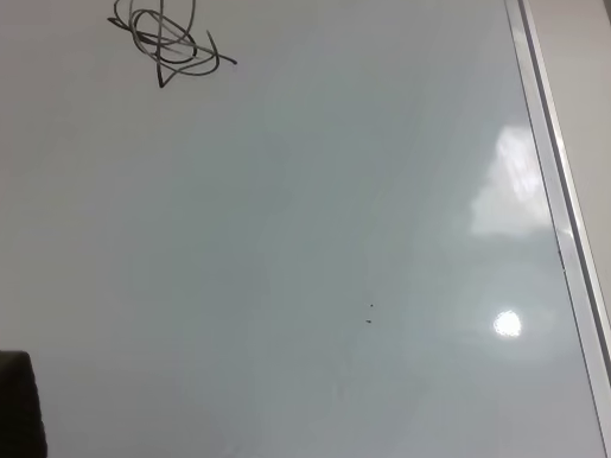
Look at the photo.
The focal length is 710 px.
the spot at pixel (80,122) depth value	45.3 cm
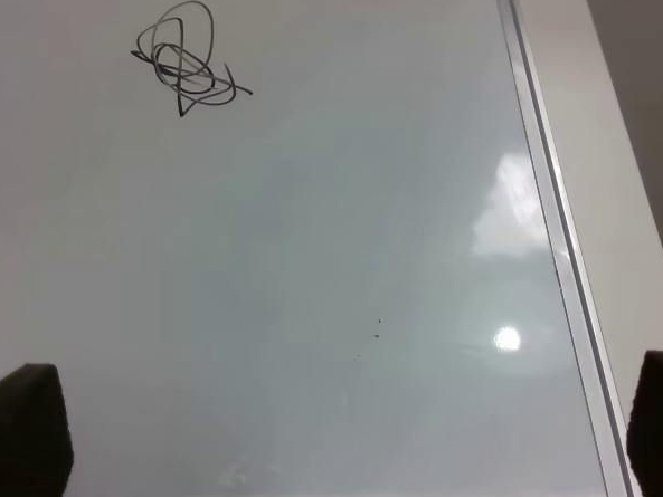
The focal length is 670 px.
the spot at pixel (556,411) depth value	37.9 cm
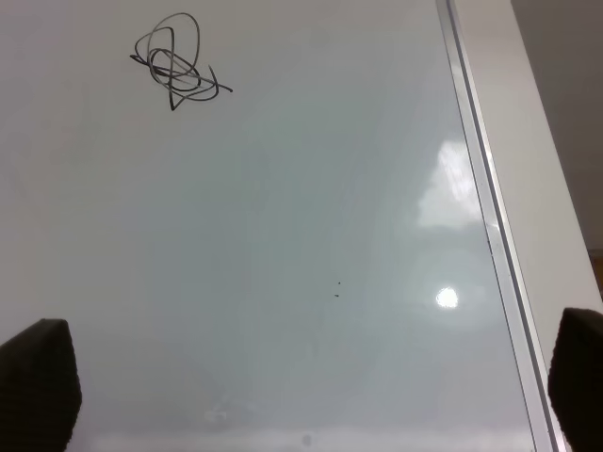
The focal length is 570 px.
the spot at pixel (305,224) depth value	42.3 cm
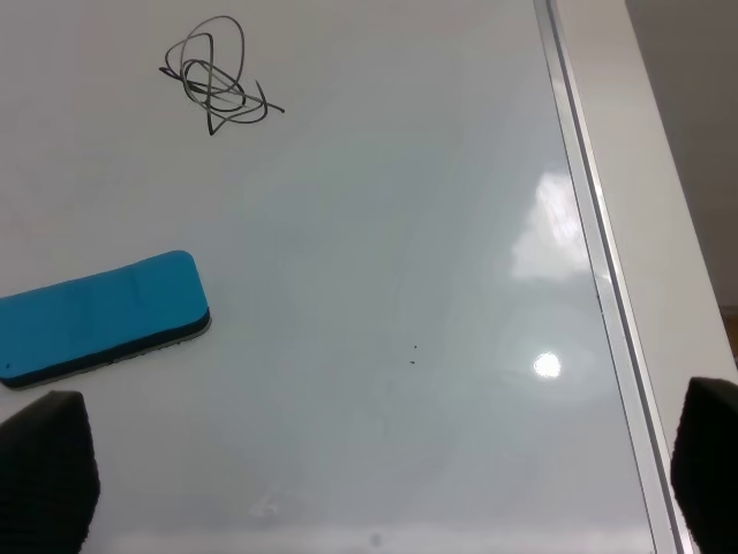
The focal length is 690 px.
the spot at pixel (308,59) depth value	51.1 cm
